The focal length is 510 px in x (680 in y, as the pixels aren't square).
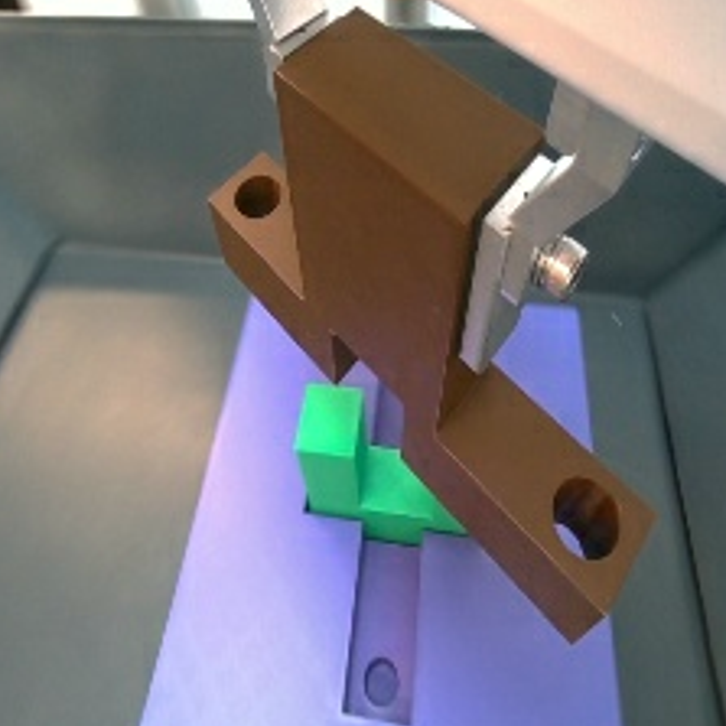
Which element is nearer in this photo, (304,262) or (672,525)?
(304,262)

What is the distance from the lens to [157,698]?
252mm

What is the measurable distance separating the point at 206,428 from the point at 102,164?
19.9cm

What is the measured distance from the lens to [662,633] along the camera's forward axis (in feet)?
0.996

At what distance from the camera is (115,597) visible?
0.329 metres

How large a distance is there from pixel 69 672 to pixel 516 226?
337 mm

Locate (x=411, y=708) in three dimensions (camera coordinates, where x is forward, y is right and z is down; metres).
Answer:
(0.263, 0.025, 0.134)

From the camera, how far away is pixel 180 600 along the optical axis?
0.274 metres

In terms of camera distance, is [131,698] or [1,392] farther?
[1,392]

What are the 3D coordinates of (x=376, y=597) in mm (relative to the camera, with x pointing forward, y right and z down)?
(289, 8, 100)

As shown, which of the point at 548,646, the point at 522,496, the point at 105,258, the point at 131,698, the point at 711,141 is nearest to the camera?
the point at 711,141

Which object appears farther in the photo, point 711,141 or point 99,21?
point 99,21

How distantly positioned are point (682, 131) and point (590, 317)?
0.375 meters

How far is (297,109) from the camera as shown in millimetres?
128

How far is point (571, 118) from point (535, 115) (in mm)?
295

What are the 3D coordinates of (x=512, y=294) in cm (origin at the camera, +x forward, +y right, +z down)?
(11.3, 3.4, -1.2)

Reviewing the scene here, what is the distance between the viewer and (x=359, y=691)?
0.269 metres

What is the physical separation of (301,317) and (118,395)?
10.45 inches

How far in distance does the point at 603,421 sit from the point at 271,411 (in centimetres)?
23.8

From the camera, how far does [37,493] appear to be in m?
0.365

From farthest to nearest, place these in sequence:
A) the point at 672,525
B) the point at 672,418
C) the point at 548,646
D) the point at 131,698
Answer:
the point at 672,418 → the point at 672,525 → the point at 131,698 → the point at 548,646

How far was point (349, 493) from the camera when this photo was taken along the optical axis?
0.273 meters

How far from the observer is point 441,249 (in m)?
0.113
